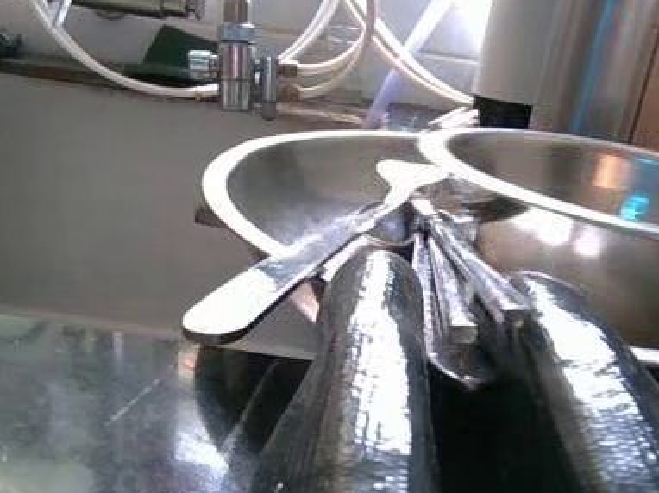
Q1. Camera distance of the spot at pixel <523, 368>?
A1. Around 7.2 cm.

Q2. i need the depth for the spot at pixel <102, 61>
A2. Maybe 55.6 cm.

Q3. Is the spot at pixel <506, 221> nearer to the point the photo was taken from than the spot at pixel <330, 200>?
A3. yes

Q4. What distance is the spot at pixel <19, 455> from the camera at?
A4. Roughly 11.8 cm.

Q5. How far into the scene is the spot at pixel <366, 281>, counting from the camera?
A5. Roughly 8.7 cm.

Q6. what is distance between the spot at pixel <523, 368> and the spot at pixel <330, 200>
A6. The distance is about 18.9 cm.

